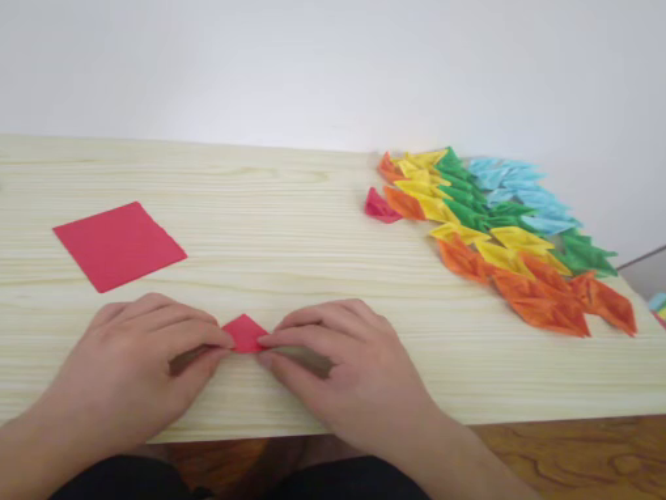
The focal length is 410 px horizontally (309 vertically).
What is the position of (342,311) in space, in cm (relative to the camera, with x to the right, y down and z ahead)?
(0.4, 6.0, 33.0)

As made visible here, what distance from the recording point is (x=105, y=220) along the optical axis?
0.369 metres

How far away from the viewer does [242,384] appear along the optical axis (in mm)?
321

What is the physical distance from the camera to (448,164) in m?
0.555

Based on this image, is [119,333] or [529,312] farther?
[529,312]

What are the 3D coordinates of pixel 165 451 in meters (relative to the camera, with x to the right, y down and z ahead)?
(-0.183, 0.286, 0.460)

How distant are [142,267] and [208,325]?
0.374 feet

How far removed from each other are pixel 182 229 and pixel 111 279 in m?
0.090

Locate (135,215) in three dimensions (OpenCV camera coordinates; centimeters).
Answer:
(-19.6, -4.6, 38.3)

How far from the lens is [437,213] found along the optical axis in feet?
1.590

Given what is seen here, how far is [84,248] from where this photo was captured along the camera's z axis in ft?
1.130

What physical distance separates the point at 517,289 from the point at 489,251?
56 millimetres

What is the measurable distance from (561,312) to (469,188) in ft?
0.660

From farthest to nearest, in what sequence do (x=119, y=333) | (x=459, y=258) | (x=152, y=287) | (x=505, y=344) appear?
(x=459, y=258)
(x=505, y=344)
(x=152, y=287)
(x=119, y=333)

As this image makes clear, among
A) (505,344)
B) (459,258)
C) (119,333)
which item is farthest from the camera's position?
(459,258)

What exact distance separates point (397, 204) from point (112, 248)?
30.8 centimetres

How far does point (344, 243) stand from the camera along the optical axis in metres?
0.437

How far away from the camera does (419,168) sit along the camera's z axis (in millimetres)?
525

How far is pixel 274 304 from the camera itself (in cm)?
36.7

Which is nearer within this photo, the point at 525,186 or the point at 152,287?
the point at 152,287

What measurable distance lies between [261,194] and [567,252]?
345 millimetres

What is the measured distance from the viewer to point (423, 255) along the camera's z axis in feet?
1.500

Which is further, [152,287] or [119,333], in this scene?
[152,287]
